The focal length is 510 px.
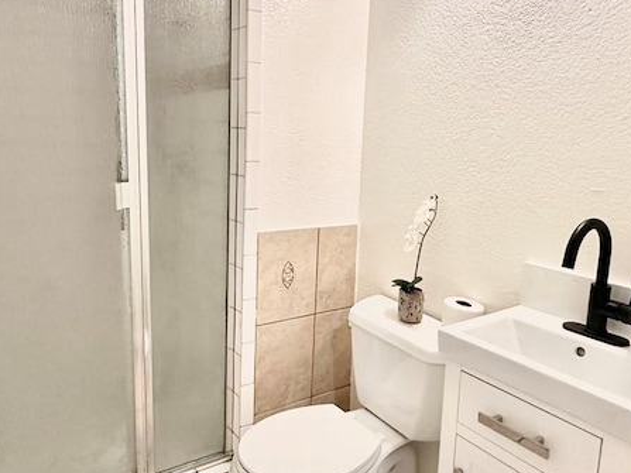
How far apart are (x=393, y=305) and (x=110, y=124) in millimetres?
1052

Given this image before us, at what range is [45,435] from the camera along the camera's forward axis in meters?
1.56

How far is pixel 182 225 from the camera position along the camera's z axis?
167 centimetres

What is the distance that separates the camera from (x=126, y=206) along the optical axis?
1522 millimetres

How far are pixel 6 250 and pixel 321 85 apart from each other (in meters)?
1.09

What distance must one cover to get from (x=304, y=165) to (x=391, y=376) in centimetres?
74

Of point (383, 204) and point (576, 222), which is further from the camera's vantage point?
point (383, 204)

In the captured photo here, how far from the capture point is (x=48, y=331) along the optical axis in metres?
1.50

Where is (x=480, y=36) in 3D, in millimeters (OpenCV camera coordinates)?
(475, -577, 1435)

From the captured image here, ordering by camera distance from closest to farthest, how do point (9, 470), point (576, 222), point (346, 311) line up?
point (576, 222), point (9, 470), point (346, 311)

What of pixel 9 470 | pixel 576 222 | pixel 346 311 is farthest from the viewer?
pixel 346 311

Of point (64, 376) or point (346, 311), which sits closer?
point (64, 376)

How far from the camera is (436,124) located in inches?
62.2

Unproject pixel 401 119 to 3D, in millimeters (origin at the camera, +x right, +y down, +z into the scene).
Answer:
(291, -398, 1698)

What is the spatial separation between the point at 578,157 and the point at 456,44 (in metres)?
0.51

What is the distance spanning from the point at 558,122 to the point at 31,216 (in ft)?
4.72

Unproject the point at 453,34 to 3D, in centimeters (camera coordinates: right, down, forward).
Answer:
(42, -61, 151)

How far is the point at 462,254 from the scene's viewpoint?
5.12 feet

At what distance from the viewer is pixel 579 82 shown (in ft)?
4.04

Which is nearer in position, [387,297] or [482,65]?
[482,65]

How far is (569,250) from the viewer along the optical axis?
44.7 inches

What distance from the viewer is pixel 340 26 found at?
5.66ft

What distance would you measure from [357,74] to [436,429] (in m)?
1.21
